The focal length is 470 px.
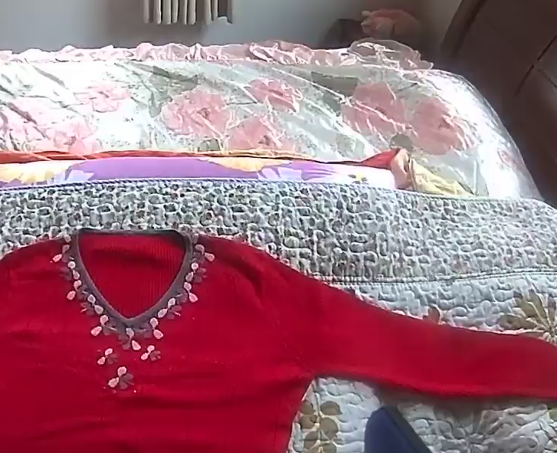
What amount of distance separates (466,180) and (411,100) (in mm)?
354

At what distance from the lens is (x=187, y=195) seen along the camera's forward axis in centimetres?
72.8

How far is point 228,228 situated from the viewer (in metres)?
0.707

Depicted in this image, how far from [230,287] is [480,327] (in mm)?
387

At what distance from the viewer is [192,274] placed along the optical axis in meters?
0.666

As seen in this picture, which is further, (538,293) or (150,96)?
(150,96)

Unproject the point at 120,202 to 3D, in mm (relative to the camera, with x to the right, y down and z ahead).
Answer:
(-245, -40, 709)

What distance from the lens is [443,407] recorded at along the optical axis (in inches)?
24.35

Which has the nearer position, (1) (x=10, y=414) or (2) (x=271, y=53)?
(1) (x=10, y=414)

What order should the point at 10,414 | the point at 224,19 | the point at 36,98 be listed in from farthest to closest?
the point at 224,19
the point at 36,98
the point at 10,414

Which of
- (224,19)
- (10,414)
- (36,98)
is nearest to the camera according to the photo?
(10,414)

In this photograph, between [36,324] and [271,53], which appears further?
[271,53]

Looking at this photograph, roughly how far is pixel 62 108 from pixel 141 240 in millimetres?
790

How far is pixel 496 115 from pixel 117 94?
117.5 centimetres

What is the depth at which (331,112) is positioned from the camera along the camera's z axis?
138.6cm

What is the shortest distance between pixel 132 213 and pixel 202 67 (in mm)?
893

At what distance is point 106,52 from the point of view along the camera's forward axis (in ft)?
4.925

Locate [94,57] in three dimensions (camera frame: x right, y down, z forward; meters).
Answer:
(-0.600, -0.598, 1.462)

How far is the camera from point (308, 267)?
2.294 ft

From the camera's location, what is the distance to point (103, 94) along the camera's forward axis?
1320 millimetres

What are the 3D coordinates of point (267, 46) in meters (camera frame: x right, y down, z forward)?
(-0.018, -0.648, 1.617)

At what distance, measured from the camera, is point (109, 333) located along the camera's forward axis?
23.45 inches

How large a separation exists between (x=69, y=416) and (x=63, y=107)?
1.013m
